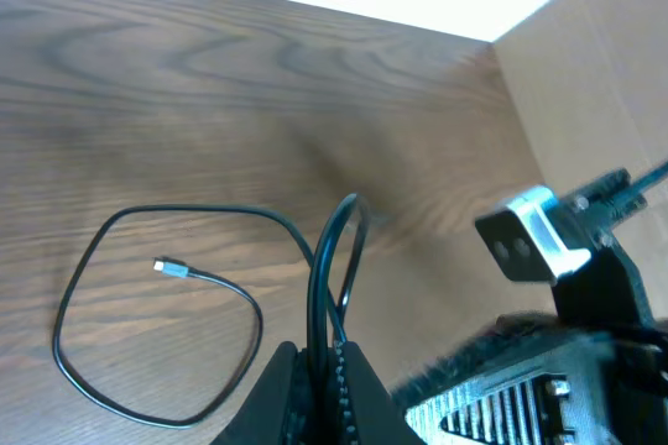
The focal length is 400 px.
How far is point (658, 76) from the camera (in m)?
0.635
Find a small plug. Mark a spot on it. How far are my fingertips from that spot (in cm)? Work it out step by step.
Where the fingertips would meet: pixel (315, 364), depth ≈ 9.5 cm
Small plug: pixel (170, 266), depth ≈ 34.6 cm
Ahead = object depth − fingertip depth = 34.6 − 9.5 = 25.1 cm
Right of the fingertips ≈ -12.8 cm
Down from the fingertips ≈ 0.4 cm
Straight-line distance = √(ahead² + right² + down²) = √(25.1² + (-12.8)² + 0.4²) = 28.2 cm
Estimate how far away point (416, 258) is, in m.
0.527
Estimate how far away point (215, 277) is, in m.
0.367
